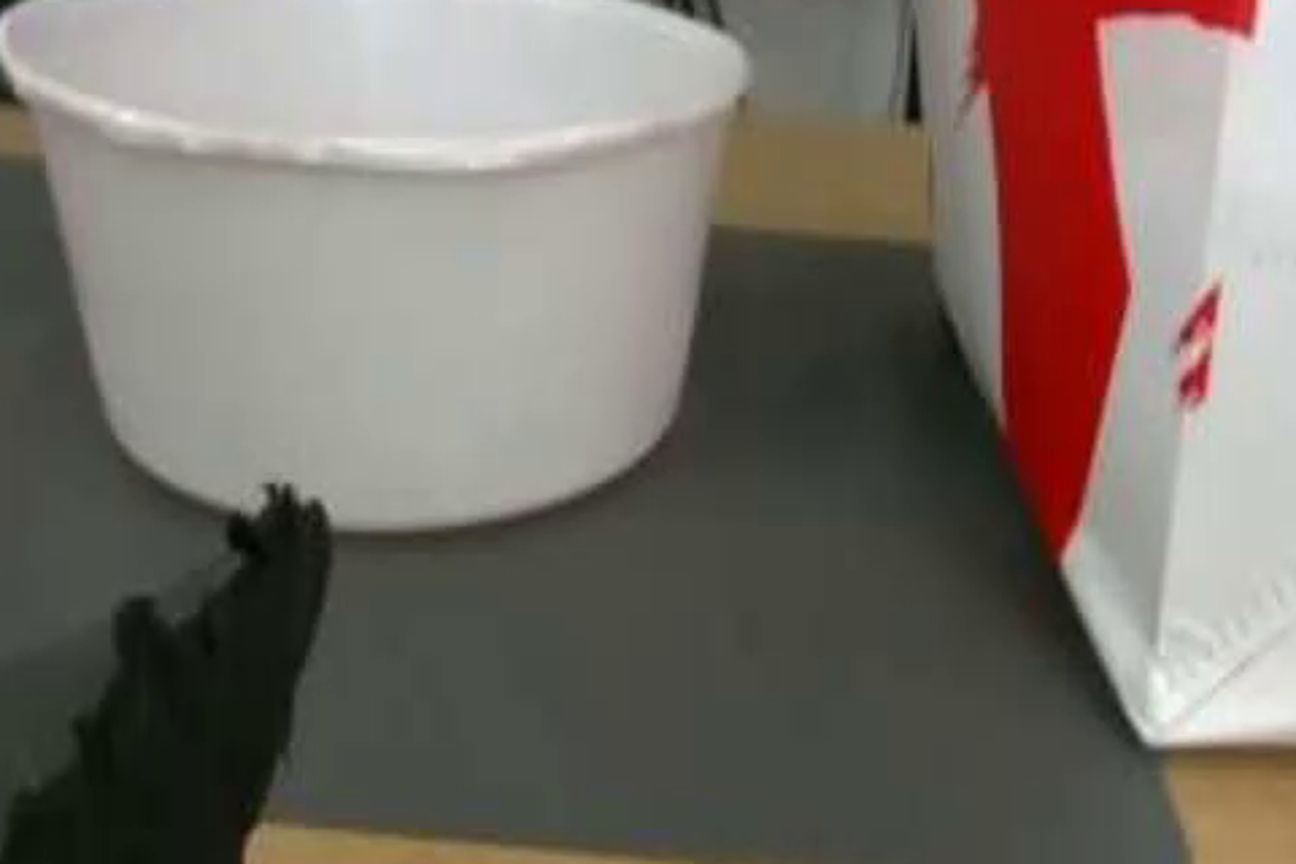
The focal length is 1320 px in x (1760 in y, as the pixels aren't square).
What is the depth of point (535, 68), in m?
0.518
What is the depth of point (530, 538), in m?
0.391
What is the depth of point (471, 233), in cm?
33.8
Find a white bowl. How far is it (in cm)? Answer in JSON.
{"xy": [384, 206], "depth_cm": 32.8}
